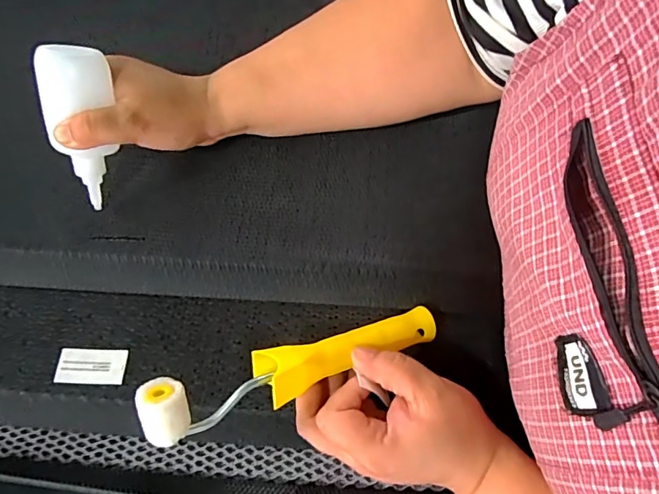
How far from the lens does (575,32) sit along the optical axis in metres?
0.235

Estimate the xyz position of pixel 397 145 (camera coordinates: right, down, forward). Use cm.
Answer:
(5.8, -8.5, 40.3)

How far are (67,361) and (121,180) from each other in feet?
0.488

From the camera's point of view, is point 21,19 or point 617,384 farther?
point 21,19

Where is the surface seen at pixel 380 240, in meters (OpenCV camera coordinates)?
(0.042, -0.005, 0.391)

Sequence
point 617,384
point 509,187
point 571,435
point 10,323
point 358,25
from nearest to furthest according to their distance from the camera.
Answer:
point 617,384, point 571,435, point 509,187, point 358,25, point 10,323

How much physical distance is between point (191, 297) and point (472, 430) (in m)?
0.234

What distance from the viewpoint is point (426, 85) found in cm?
36.8

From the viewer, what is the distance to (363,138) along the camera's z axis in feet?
1.346

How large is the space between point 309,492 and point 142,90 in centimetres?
31.0

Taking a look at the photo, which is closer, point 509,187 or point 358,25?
point 509,187

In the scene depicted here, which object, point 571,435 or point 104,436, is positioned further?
point 104,436

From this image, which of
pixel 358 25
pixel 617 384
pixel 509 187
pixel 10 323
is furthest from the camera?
pixel 10 323

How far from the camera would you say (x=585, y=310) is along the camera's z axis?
206mm

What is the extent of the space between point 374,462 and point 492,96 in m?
0.286

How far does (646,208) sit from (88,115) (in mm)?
343

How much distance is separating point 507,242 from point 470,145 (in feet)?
0.446

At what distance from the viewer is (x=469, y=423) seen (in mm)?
294

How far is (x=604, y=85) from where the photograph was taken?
211 mm

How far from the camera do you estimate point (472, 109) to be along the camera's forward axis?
396 mm

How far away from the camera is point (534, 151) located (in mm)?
256

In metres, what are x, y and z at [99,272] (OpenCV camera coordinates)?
(-0.183, 0.020, 0.402)

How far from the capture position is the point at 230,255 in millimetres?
398
